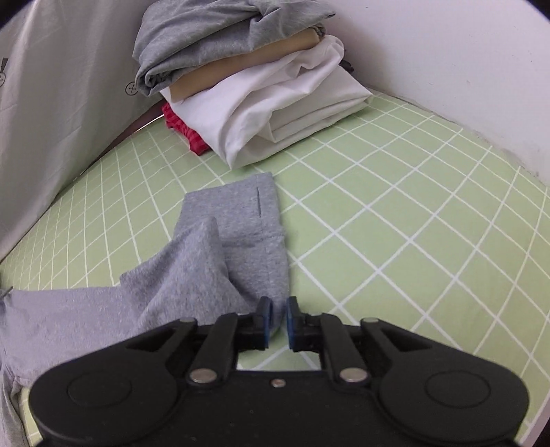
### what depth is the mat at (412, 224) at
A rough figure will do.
It's 7 in away.

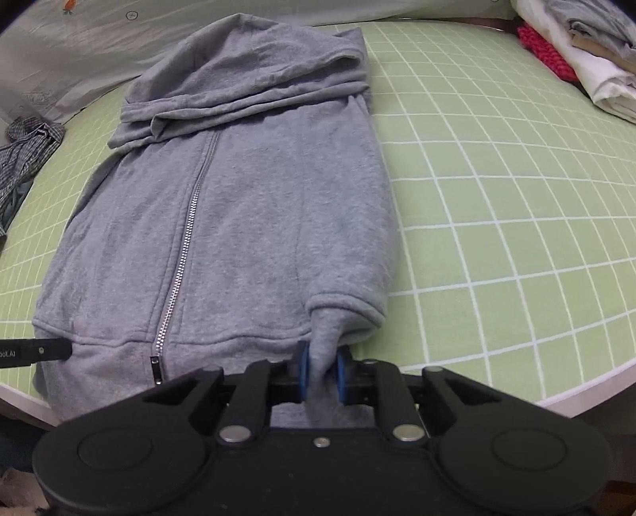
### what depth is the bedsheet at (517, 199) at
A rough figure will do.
It's 8 in away.

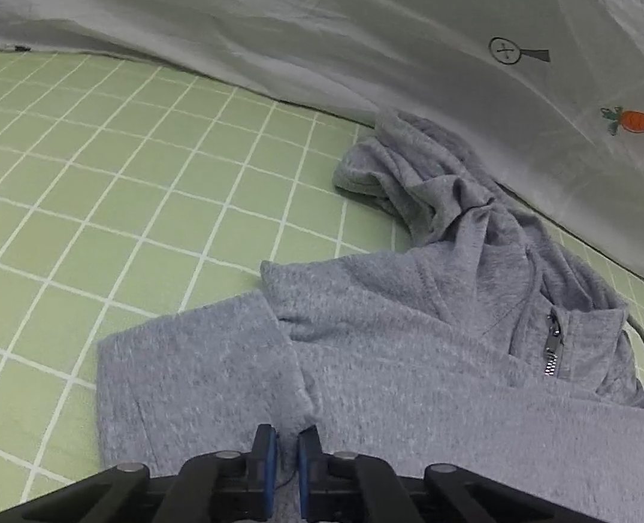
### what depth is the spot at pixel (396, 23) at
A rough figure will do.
It's 13 in away.

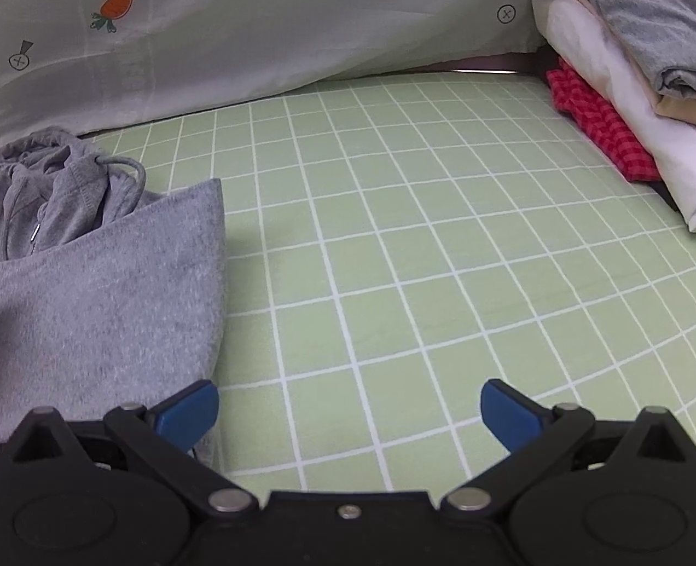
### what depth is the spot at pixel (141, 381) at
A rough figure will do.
It's 7 in away.

